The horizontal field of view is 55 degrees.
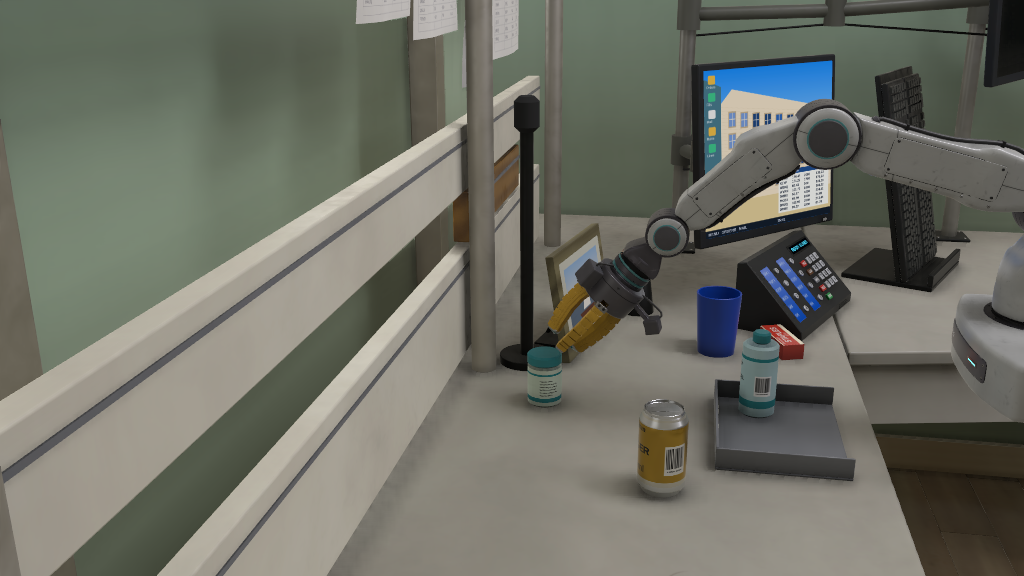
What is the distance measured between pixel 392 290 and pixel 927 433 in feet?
5.842

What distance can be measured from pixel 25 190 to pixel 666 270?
1.653 metres

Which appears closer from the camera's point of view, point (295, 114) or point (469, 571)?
point (469, 571)

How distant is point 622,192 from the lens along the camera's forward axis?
9.279 ft

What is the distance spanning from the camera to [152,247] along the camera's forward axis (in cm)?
108.0

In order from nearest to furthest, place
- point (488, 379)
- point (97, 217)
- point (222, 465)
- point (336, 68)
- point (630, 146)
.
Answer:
1. point (97, 217)
2. point (222, 465)
3. point (336, 68)
4. point (488, 379)
5. point (630, 146)

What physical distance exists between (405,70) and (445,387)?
0.682 m

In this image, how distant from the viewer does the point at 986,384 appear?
51.77 inches

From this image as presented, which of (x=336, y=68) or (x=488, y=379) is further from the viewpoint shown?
(x=488, y=379)

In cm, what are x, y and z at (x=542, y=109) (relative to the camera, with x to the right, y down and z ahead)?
(8.7, -51.1, 279.7)

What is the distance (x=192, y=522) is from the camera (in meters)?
1.202

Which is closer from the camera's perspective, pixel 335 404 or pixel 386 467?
pixel 335 404

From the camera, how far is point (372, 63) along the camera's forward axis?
69.63 inches

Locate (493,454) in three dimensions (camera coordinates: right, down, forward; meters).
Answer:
(-0.027, 0.247, 1.447)

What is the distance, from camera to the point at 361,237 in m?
1.159

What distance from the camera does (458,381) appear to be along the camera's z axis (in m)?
1.702

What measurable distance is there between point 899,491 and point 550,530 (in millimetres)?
1881

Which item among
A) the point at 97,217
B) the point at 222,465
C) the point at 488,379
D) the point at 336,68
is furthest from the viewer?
the point at 488,379

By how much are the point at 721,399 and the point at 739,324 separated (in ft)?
1.157

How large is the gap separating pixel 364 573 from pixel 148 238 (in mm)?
462

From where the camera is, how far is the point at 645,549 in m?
1.209

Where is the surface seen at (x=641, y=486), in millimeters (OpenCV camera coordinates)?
(177, 271, 1333)

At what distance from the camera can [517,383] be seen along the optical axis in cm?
169.3
